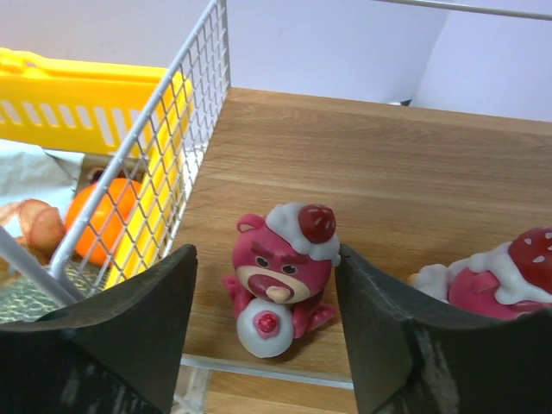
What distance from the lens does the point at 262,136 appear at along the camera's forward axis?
0.726 ft

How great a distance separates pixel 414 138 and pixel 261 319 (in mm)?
166

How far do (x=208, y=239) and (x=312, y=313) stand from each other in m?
0.07

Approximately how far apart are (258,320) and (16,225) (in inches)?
9.74

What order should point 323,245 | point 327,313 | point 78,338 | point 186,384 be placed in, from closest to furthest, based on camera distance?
point 78,338 < point 323,245 < point 327,313 < point 186,384

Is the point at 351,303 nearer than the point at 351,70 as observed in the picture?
Yes

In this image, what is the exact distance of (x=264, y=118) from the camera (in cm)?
23.2

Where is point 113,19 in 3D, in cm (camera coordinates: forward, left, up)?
(38.8, 19.1, 22.0)

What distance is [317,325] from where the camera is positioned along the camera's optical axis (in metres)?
0.14

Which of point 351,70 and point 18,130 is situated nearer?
point 18,130

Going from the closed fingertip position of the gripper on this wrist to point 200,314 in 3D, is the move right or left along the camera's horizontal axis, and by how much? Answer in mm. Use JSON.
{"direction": "left", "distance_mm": 29}

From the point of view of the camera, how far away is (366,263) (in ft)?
0.39

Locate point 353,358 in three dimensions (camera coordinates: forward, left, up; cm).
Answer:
(11.5, -2.5, -5.1)

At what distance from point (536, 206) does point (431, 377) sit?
0.19 metres

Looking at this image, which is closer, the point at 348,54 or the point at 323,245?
the point at 323,245

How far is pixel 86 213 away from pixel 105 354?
4.7 cm

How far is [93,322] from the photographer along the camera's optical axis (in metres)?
0.07

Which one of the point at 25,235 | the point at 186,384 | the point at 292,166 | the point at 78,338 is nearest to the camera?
the point at 78,338

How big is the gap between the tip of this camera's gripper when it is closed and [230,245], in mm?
30

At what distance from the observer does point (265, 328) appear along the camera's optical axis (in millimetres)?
123

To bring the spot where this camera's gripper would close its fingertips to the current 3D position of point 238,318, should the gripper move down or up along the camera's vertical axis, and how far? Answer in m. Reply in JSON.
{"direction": "down", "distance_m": 0.022}

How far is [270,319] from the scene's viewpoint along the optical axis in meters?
0.12

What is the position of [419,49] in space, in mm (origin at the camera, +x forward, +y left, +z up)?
(519, -218, 246)

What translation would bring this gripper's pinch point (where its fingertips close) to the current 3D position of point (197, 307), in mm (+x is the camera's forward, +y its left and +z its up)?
(5, 31, -25)

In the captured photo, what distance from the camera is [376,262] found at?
170mm

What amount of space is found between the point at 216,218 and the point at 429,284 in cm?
10.8

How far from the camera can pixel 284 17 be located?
44.7 cm
